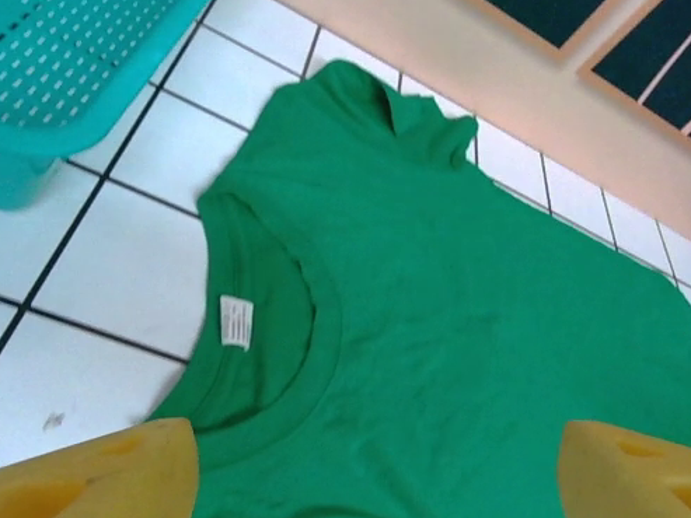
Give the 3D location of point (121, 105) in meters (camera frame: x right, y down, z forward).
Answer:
(-0.100, -0.069, 0.250)

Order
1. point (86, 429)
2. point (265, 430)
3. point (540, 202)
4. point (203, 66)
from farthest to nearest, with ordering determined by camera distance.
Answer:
point (540, 202)
point (203, 66)
point (265, 430)
point (86, 429)

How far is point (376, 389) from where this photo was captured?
0.360 metres

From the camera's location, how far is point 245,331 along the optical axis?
339mm

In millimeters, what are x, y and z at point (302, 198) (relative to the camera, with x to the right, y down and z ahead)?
(-32, -46, 417)

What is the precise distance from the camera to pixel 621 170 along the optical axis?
65.6 cm

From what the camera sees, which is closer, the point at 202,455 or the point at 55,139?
the point at 55,139

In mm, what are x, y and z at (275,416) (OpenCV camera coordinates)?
(-40, 89, 318)

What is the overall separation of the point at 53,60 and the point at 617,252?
56.1 centimetres

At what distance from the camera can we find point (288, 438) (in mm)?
315

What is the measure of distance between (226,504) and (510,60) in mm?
497

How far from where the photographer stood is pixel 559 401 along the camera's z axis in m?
0.437

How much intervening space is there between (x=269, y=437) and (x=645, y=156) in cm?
55.8

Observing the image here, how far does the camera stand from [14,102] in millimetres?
348

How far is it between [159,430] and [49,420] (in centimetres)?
22.0

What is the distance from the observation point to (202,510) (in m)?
0.276

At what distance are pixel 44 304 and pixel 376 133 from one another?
312 millimetres

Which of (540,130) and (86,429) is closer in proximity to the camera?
(86,429)

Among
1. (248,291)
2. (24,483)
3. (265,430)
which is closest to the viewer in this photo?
(24,483)

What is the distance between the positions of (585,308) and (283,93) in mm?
343

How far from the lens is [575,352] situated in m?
0.480

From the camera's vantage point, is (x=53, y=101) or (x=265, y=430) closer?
(x=265, y=430)

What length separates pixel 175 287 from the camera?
0.337 m
